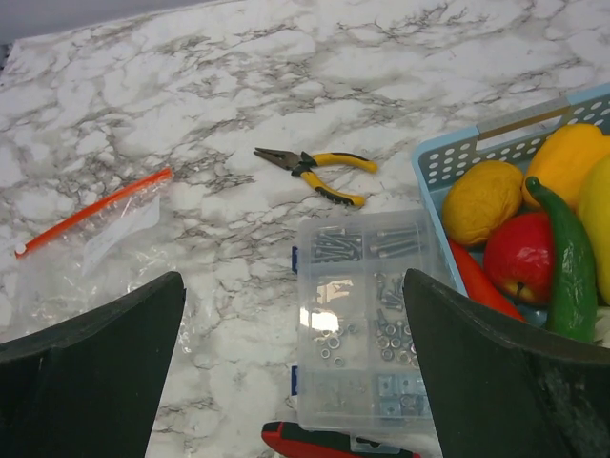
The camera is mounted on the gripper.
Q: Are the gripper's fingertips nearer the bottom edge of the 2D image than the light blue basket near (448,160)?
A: Yes.
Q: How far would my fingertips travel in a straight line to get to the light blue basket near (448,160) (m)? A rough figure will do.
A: 0.27 meters.
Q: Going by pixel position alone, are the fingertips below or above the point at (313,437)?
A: Above.
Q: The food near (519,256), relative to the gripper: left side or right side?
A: Right.
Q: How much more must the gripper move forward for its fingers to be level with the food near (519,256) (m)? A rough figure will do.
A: 0.10 meters.
